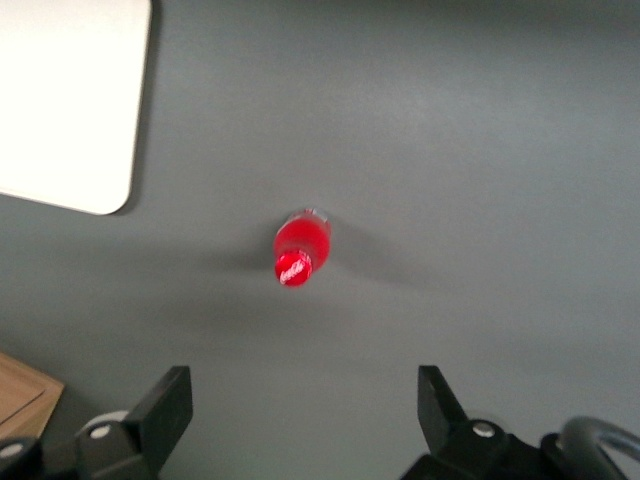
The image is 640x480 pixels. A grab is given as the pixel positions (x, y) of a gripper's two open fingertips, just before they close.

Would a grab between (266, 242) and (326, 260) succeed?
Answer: Yes

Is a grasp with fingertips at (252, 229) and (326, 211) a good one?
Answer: No

